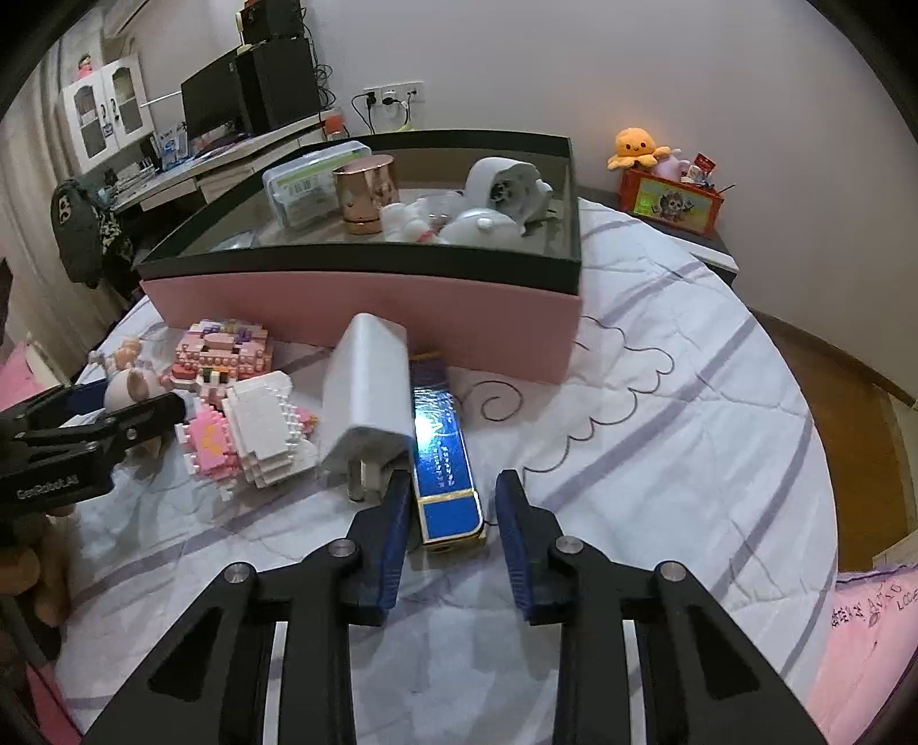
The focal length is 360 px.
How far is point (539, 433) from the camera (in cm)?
13.3
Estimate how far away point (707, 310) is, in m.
0.171
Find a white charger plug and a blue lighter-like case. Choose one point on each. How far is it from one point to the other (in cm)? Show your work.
White charger plug: pixel (369, 395), depth ≈ 10.9 cm
Blue lighter-like case: pixel (445, 458), depth ≈ 11.4 cm
Offset in the image plane ≈ 3.1 cm
Depth offset = 11.4 − 10.9 = 0.5 cm
Distance = √(offset in the image plane² + depth offset²) = √(3.1² + 0.5²) = 3.1 cm
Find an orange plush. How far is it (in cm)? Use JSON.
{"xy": [636, 147], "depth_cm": 75.9}
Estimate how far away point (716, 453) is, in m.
0.118
